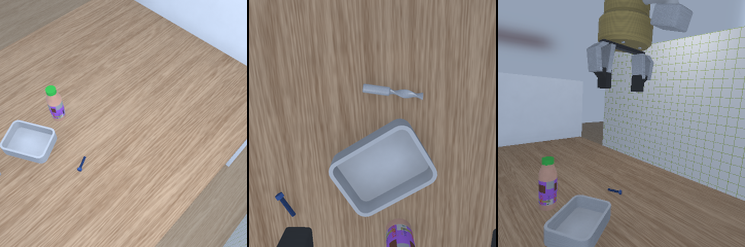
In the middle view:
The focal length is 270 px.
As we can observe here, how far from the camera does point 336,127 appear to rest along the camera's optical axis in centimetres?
40.7

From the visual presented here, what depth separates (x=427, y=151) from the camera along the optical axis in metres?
0.416

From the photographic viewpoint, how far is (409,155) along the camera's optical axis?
41.5 centimetres

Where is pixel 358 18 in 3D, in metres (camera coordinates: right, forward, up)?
(-0.019, 0.362, 0.143)

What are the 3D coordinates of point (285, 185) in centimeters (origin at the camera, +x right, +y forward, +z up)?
(-14.2, 43.6, -10.2)

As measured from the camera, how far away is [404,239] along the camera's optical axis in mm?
404

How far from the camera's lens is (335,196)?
44.1 cm

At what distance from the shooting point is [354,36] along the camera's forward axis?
369 mm

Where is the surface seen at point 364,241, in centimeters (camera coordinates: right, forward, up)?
(-1.4, 46.6, -20.7)

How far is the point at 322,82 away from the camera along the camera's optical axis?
387 millimetres

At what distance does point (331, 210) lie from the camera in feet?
1.472

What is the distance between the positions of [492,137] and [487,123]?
0.025 meters

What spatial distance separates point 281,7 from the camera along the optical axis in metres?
0.359
